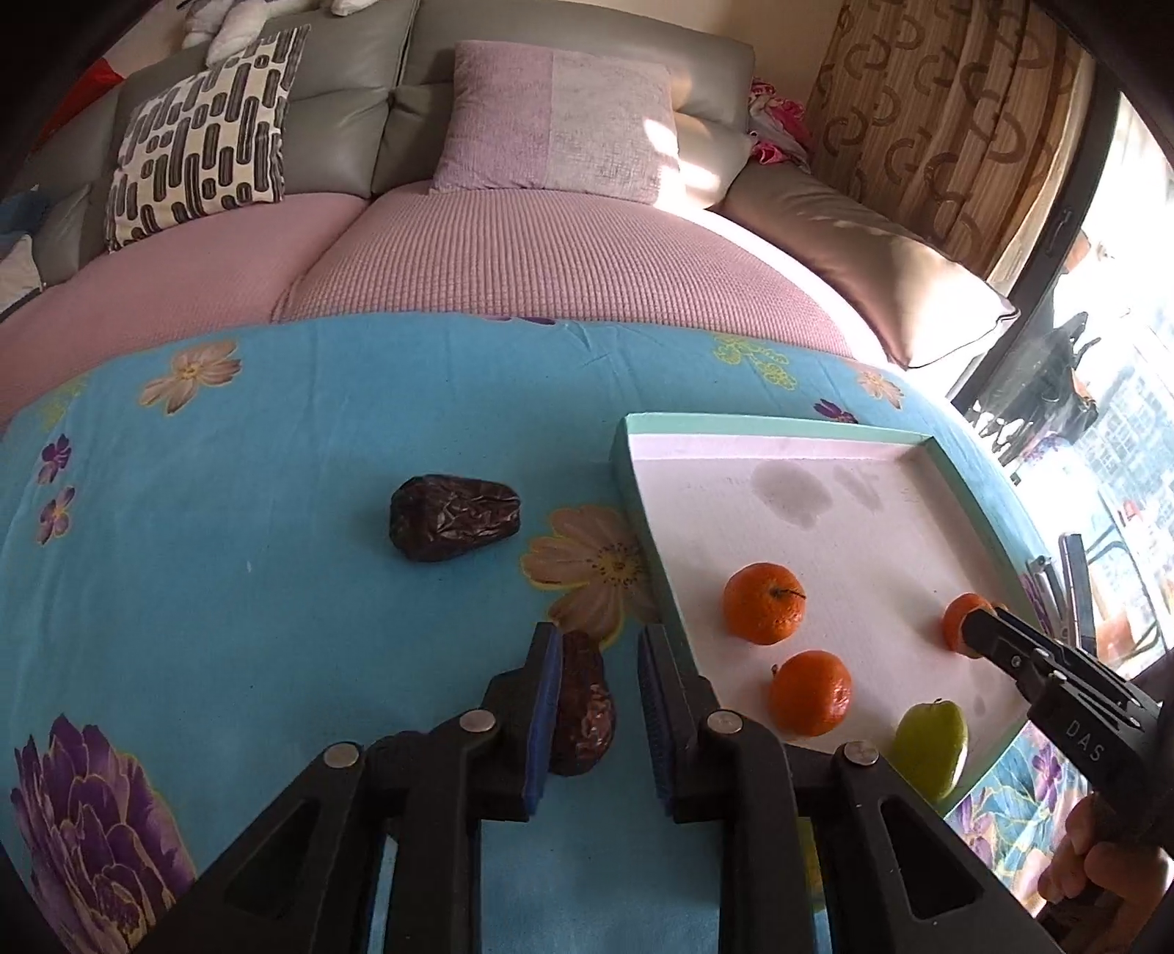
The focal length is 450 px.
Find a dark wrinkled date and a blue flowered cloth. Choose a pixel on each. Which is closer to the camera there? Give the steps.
Dark wrinkled date: at (442, 514), depth ≈ 16.7 cm
Blue flowered cloth: at (213, 610), depth ≈ 13.8 cm
Depths: 13.8 < 16.7
Closer: blue flowered cloth
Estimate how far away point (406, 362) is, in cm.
24.8
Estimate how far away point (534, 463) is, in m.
0.225
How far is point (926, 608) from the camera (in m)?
0.222
